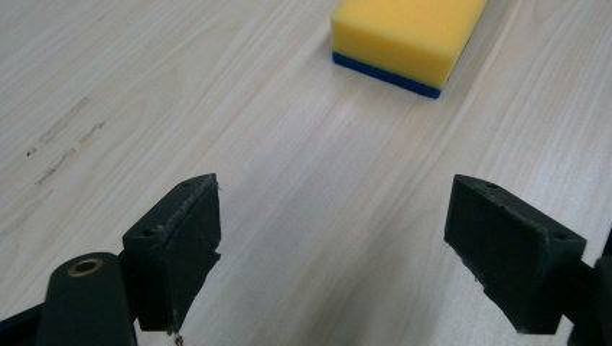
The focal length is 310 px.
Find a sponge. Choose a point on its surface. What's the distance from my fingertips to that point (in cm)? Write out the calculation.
Where the fingertips would meet: pixel (332, 193), depth ≈ 11.4 cm
Sponge: pixel (400, 39), depth ≈ 15.7 cm
Forward = object depth - fingertip depth = 15.7 - 11.4 = 4.3 cm
Right of the fingertips ≈ 3.8 cm
Down from the fingertips ≈ -7.5 cm
Total distance = √(forward² + right² + down²) = √(4.3² + 3.8² + (-7.5)²) = 9.4 cm
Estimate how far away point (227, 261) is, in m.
0.156
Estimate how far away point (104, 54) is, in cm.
22.6
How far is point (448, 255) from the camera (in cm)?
14.5
